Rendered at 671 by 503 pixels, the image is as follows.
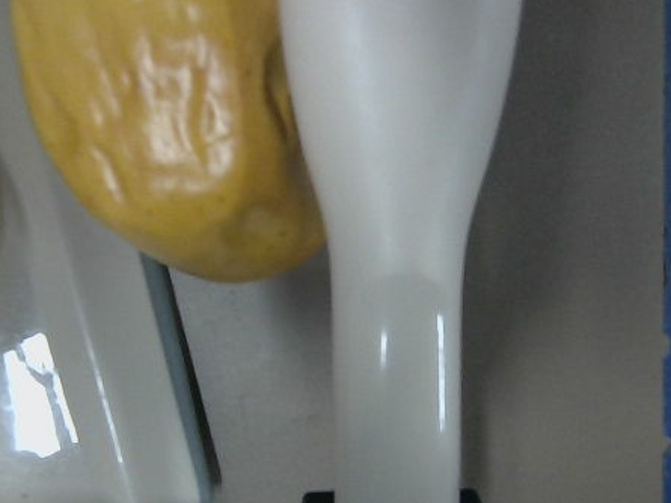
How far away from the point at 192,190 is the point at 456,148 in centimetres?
4.7

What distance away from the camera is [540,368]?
197mm

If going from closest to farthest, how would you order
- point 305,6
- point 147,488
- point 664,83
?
point 305,6, point 664,83, point 147,488

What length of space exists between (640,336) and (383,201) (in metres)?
0.114

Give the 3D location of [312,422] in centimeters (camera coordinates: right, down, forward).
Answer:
(-0.6, 4.9, 19.7)

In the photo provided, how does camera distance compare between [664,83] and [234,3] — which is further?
[664,83]

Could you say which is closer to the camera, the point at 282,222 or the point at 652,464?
the point at 282,222

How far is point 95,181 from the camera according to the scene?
0.414ft

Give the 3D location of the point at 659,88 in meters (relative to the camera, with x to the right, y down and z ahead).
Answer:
(0.082, -0.042, 0.177)

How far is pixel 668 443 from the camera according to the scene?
20.6cm

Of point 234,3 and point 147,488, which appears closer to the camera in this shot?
point 234,3

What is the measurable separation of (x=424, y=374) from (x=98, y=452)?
11.4 centimetres

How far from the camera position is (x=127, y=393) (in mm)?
190

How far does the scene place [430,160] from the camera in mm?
120

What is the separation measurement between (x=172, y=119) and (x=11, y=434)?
0.391 ft

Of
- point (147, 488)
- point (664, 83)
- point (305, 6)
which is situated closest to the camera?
point (305, 6)

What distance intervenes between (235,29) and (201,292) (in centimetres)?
8.3

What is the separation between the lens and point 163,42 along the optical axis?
118 millimetres

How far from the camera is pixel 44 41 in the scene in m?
0.122

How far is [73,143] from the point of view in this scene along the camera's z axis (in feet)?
0.413

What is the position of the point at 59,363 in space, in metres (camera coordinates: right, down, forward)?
(-0.074, 0.030, 0.187)

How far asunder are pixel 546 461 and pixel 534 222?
0.074 metres

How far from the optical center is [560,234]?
0.611ft
